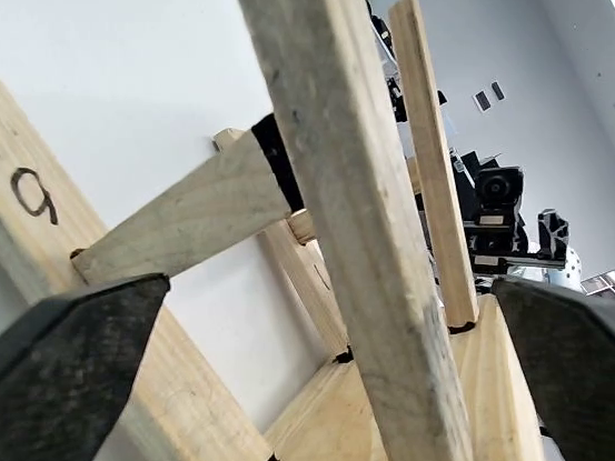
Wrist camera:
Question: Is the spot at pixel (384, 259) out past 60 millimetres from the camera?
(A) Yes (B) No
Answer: A

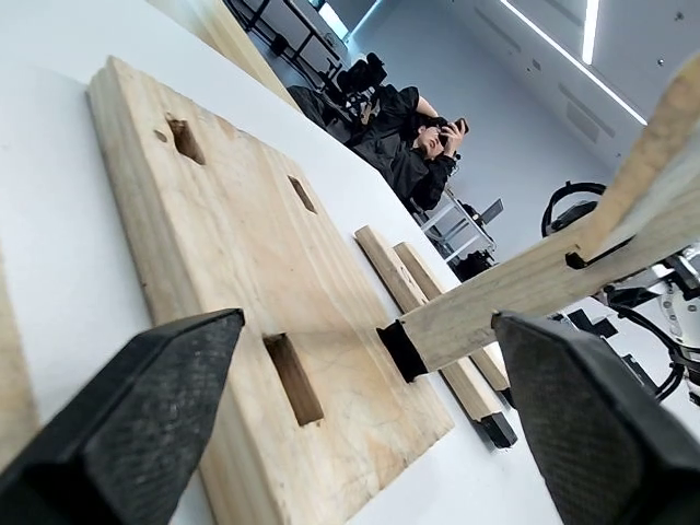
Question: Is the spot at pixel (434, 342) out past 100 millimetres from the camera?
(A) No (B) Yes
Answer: B

